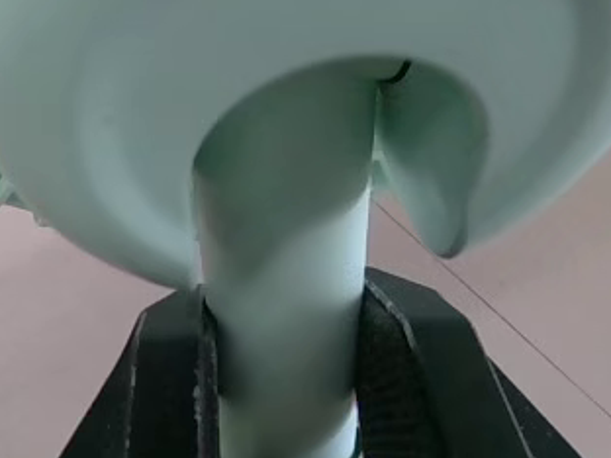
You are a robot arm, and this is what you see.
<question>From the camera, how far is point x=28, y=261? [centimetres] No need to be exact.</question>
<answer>27 cm.</answer>
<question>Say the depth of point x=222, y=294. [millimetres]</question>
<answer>79 mm.</answer>
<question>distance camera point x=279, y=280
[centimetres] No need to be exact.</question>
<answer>8 cm.</answer>
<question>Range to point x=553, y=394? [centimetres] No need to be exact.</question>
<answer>23 cm.</answer>
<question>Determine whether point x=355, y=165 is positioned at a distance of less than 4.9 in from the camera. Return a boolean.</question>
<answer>True</answer>
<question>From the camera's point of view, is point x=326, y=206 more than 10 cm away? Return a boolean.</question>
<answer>False</answer>
